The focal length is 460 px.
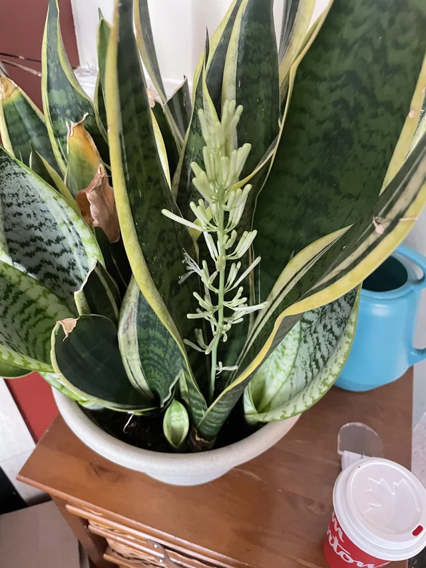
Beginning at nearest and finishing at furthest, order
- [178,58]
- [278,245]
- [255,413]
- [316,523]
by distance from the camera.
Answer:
[278,245] → [255,413] → [316,523] → [178,58]

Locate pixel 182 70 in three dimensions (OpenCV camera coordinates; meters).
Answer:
(-0.03, -0.24, 0.52)

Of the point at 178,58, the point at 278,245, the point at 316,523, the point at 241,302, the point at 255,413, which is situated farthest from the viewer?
the point at 178,58

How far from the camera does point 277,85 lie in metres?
0.27

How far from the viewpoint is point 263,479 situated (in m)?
0.43

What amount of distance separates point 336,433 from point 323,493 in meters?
0.07

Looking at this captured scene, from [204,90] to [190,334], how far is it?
0.15 meters

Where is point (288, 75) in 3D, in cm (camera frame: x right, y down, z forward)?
(5, -13, 29)

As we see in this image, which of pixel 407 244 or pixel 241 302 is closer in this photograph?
pixel 241 302

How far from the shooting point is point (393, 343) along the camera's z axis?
459mm

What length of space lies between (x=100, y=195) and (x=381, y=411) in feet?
1.23

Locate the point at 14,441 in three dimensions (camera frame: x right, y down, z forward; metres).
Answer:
(-0.32, 0.25, 0.73)

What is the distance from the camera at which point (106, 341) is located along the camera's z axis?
31cm

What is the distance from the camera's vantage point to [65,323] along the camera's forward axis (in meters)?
0.25

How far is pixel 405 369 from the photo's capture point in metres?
0.49

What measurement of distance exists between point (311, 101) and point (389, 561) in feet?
1.08

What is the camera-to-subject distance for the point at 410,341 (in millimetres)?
475

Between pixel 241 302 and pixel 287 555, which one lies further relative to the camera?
pixel 287 555

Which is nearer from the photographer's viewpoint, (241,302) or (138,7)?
(241,302)

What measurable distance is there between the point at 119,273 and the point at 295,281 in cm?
15

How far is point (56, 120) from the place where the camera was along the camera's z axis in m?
0.35

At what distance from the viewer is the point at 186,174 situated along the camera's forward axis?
0.98 ft

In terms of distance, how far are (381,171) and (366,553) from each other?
0.29 metres
